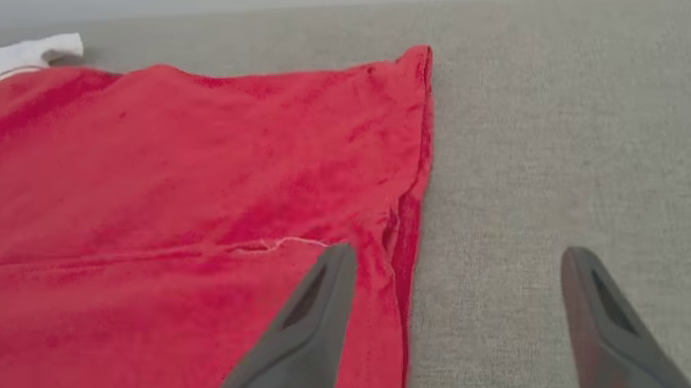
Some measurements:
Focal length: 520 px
Q1. What is the Euclidean distance between the spot at 410,128 and the spot at 430,76? I need it in m. Roughly is fine. Number only.
A1. 0.04

Q2. I'm wondering how far the spot at 653,58 is from the spot at 115,335. I need it in m. Roughly is fine. Number only.
A2. 0.32

Q3. Camera-to-spot at 430,76 range? I need it in m. Roughly is fine. Number only.
A3. 0.30

